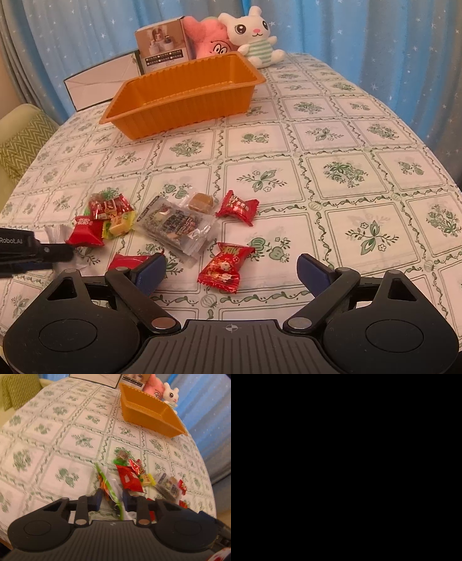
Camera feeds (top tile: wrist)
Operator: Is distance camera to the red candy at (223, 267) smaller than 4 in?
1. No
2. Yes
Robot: 1
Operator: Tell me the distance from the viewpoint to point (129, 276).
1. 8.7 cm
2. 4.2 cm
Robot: 1
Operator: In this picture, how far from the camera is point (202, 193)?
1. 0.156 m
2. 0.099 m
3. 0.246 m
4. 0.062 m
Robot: 3
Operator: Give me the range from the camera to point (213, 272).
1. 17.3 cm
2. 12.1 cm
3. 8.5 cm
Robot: 1
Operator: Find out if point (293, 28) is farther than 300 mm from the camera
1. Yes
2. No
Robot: 1
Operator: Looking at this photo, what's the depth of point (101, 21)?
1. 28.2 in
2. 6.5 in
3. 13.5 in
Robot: 1
